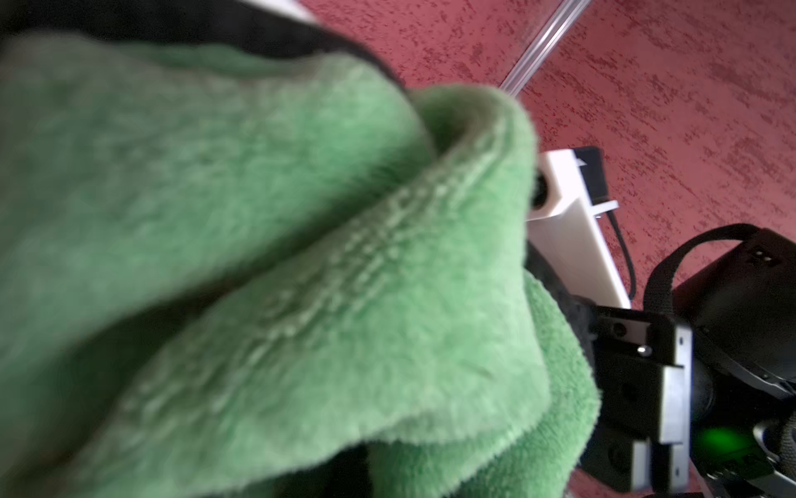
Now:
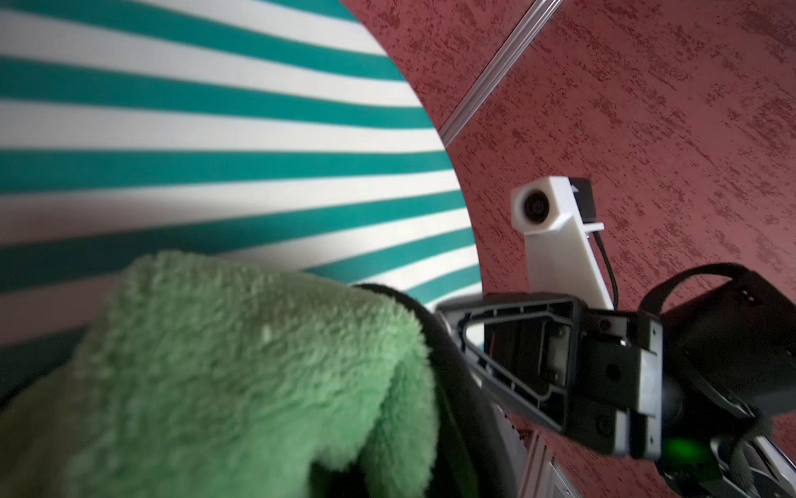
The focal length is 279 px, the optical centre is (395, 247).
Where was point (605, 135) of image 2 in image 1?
hidden
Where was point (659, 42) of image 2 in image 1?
[638, 88]
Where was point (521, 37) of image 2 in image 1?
[513, 84]
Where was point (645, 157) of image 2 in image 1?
[633, 189]
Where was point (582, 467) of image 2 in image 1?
[594, 492]
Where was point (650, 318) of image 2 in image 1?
moved
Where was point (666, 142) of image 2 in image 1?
[651, 176]
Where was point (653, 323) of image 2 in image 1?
moved
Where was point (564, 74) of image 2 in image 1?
[555, 115]
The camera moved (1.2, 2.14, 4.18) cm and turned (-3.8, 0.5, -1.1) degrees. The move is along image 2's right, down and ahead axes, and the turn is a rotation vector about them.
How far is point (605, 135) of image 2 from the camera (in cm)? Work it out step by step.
Match in image 1: hidden, so can't triangulate
Depth by eye ≈ 57.7 cm
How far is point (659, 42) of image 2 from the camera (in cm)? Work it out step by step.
Match in image 1: (638, 88)
Lens distortion: small, but non-square pixels can throw off triangulation
Depth by eye ≈ 50.9 cm
